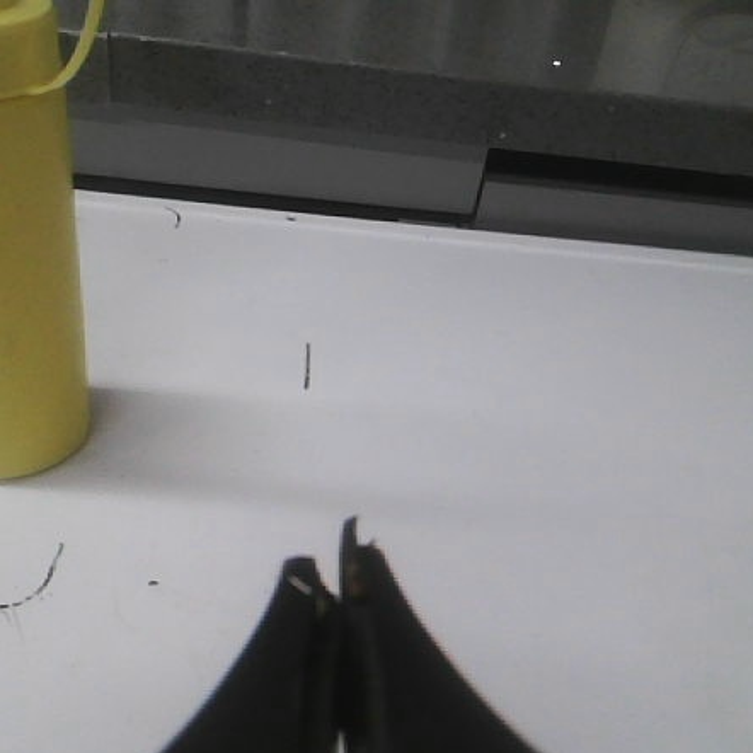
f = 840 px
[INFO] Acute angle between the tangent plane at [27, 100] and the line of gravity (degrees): 7 degrees
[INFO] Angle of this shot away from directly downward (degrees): 55 degrees
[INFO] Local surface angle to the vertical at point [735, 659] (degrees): 90 degrees
